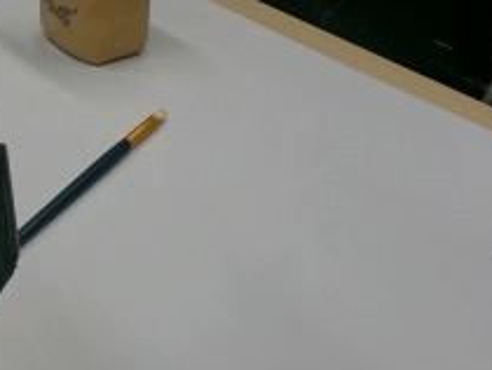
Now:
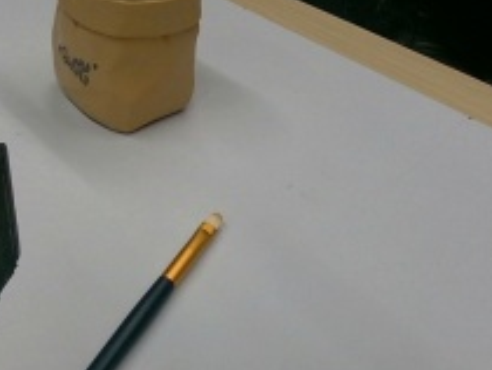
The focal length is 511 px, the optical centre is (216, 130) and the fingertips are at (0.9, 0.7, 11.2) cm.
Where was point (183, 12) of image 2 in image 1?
out of view
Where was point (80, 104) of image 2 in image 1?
[61, 44]
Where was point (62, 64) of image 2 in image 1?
[48, 13]
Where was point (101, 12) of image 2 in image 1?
out of view
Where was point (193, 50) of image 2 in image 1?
[148, 6]
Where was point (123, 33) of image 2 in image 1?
out of view
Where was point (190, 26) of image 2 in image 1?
out of view
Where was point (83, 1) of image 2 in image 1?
out of view
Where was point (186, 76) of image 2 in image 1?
[142, 24]
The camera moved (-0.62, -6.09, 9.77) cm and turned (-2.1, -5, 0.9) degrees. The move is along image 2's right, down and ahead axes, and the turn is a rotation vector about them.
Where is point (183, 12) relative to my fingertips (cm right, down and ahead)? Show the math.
Match in image 1: out of view, so can't triangulate
Depth: about 24.7 cm
Right of the camera = (x - centre x) * depth / focal length = (183 - 216) * 24.7 / 511 = -1.6 cm
Down from the camera = (y - centre y) * depth / focal length = (12 - 130) * 24.7 / 511 = -5.7 cm
Offset = (right, down, depth) - fingertips = (-1.6, -5.7, 24.7) - (0.9, 0.7, 11.2) = (-2.5, -6.4, 13.5) cm
Is that point where the fingertips would close? no
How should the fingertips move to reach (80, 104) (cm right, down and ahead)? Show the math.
Match in image 1: (61, 44)
Lens distortion: small
With the camera's turn undone = (61, 44) rotated by (2.1, 5, -0.9) degrees = (106, 29)
Shift in y = 29 - 104 = -75 px
Pixels from centre = 29 - 130 = -101 px
Depth = (focal length * move down - pixels from centre * move ahead) / shift = (511 * (-6.09) - (-101) * 9.77) / (-75) = (-3111.99 - (-986.77)) / (-75) = -2125.22 / (-75) = 28.3 cm
Right of the camera = (x - centre x) * depth / focal length = (80 - 216) * 28.3 / 511 = -7.5 cm
Down from the camera = (y - centre y) * depth / focal length = (104 - 130) * 28.3 / 511 = -1.4 cm
Offset = (right, down, depth) - fingertips = (-7.5, -1.4, 28.3) - (0.9, 0.7, 11.2) = (-8.4, -2.1, 17.1) cm
Is that point where the fingertips would close? no
